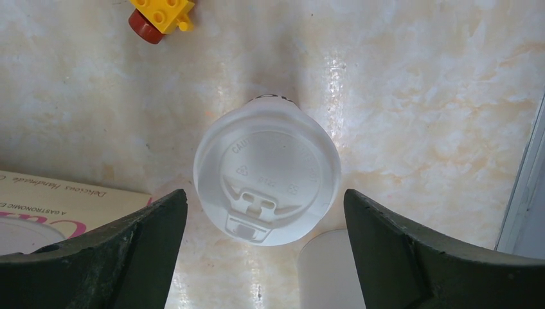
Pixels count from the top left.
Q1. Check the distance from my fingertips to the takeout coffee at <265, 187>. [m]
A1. 0.013 metres from the fingertips.

